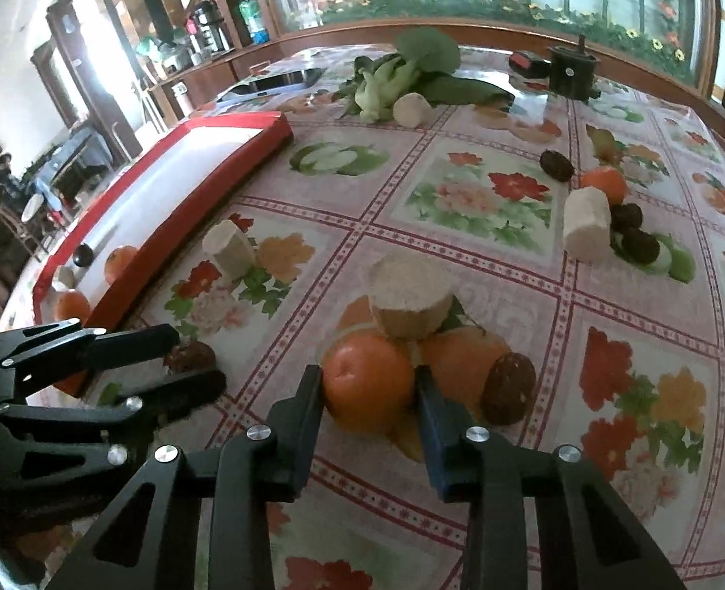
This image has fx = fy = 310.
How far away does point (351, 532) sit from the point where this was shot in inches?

3.8

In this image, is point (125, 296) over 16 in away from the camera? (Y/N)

N

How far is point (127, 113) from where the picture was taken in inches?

106.2

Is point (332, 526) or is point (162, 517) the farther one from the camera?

point (332, 526)

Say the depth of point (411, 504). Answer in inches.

3.9

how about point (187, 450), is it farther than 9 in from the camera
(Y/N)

N

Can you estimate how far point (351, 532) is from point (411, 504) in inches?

1.0

